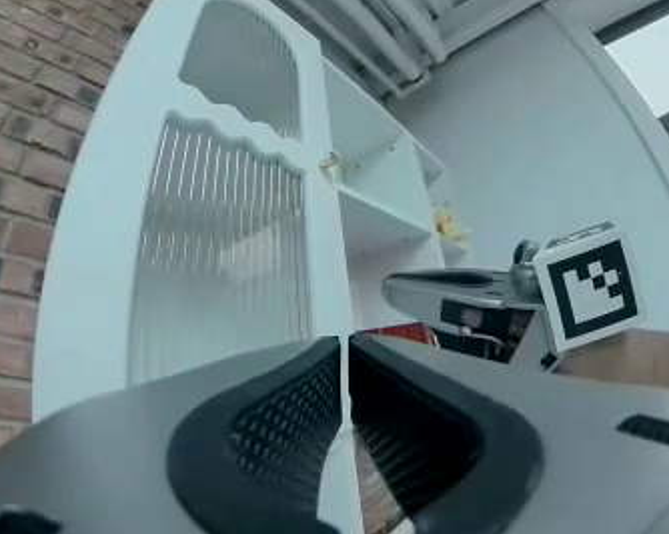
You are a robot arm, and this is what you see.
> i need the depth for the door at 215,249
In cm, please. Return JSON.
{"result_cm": 26.6}
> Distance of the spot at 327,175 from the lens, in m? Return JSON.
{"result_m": 0.407}
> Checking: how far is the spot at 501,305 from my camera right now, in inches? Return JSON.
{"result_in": 8.1}
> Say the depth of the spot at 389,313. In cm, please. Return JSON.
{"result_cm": 77.5}
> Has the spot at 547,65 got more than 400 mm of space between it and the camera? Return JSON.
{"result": true}
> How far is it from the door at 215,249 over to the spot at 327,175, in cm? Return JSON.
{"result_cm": 20.6}
